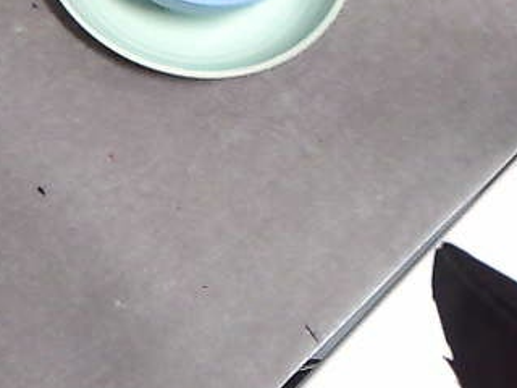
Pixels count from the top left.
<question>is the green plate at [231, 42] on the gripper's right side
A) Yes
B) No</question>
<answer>A) Yes</answer>
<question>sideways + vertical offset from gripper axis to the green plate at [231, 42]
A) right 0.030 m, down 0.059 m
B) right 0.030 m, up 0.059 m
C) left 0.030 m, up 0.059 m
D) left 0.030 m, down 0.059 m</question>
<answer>A) right 0.030 m, down 0.059 m</answer>
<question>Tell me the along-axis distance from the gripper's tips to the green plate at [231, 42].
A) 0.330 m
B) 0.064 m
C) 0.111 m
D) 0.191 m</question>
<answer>A) 0.330 m</answer>
